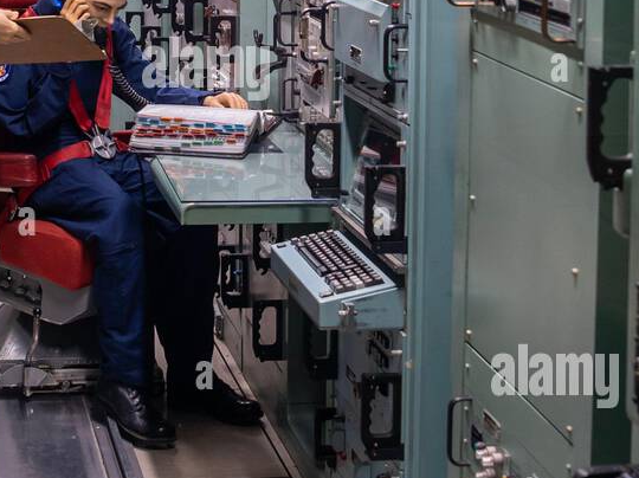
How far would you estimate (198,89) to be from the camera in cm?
522

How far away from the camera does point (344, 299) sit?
3644mm

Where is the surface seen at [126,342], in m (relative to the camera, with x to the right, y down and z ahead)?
(-0.56, 0.30, 4.89)

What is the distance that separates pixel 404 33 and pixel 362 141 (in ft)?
1.70

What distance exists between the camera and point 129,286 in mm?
4862

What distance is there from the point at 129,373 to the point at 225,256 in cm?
45

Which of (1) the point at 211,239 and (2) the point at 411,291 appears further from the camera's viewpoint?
(1) the point at 211,239

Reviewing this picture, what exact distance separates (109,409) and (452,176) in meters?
1.80

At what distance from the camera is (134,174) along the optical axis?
4965mm

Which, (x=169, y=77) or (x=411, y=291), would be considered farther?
(x=169, y=77)

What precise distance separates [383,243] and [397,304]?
0.44 ft

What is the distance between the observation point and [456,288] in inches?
134

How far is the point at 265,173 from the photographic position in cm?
439

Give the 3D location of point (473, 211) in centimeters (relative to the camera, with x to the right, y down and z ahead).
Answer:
(29, -5, 327)

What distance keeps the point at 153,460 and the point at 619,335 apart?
7.75 feet

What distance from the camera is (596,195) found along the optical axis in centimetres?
267

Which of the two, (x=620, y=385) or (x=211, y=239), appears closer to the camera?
(x=620, y=385)

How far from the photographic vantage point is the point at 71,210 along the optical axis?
4.87 m

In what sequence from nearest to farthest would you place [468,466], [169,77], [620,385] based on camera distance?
[620,385] → [468,466] → [169,77]

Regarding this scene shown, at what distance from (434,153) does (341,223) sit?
0.58 m

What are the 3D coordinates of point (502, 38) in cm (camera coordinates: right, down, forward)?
(33, -36, 307)

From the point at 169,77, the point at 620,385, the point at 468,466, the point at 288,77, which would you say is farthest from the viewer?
the point at 169,77

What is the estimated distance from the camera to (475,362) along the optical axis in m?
3.31
